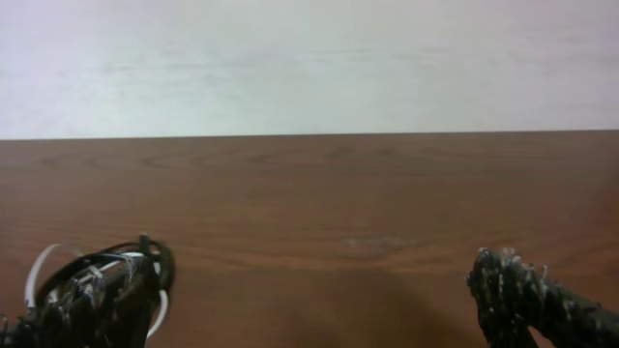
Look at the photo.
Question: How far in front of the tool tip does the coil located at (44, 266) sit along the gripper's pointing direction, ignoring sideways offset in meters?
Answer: around 0.196 metres

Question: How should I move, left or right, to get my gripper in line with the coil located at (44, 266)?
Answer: left

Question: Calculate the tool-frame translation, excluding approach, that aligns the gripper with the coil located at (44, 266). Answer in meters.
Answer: 0.293 metres to the left / 0.167 metres down

